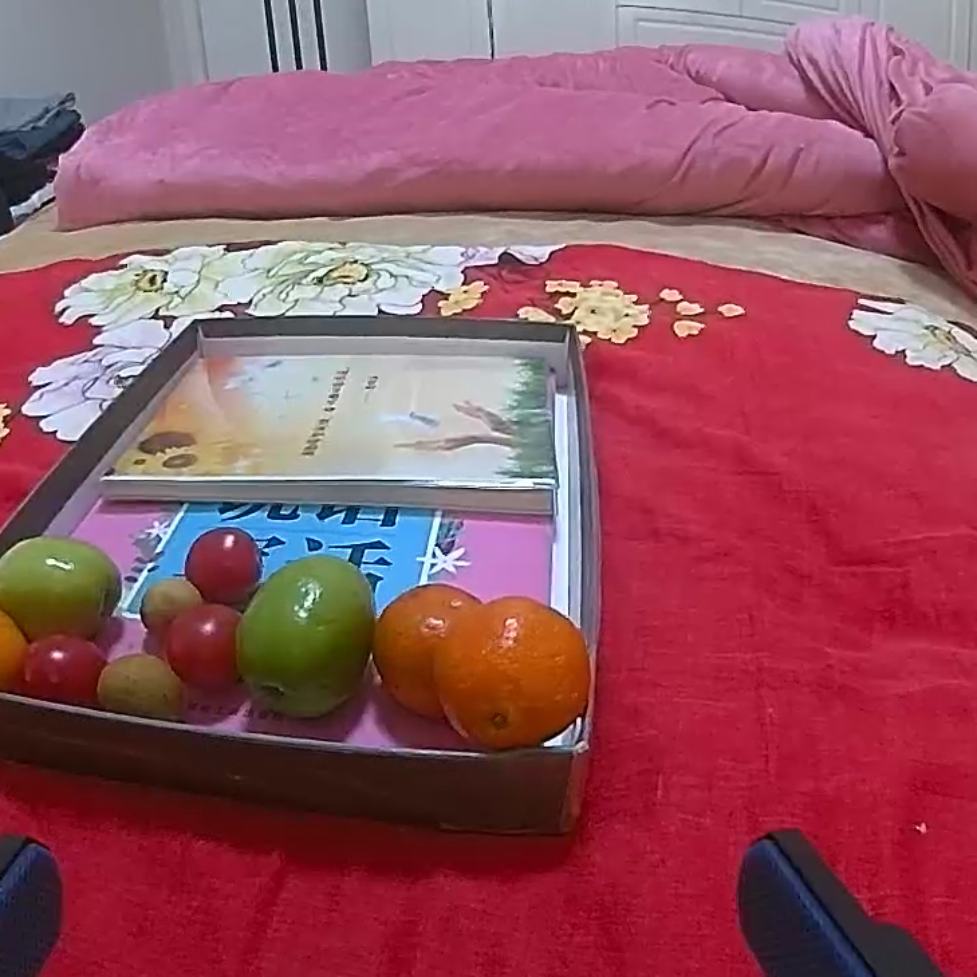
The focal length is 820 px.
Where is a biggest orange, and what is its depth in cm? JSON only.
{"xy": [515, 670], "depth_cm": 20.1}
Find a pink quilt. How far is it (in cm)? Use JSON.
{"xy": [685, 119], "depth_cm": 68.9}
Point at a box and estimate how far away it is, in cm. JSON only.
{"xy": [522, 791], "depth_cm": 21.5}
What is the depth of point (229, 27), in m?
2.758
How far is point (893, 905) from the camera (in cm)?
18.6
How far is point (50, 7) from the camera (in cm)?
201.8
